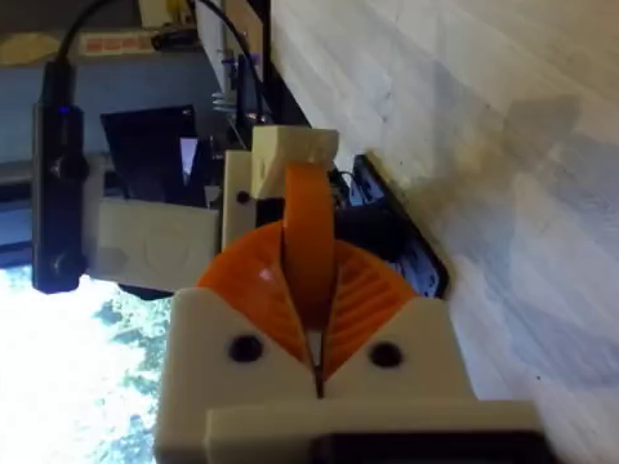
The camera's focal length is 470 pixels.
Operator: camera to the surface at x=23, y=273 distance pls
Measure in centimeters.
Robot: 303.3 cm
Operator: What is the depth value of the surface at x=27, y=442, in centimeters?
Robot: 265.9 cm
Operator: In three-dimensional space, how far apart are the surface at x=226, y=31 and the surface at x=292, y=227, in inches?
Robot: 77.4 in
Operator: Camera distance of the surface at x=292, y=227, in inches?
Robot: 7.1 in
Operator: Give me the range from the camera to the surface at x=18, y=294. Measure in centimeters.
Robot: 296.5 cm
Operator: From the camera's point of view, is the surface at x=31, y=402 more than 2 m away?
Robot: yep
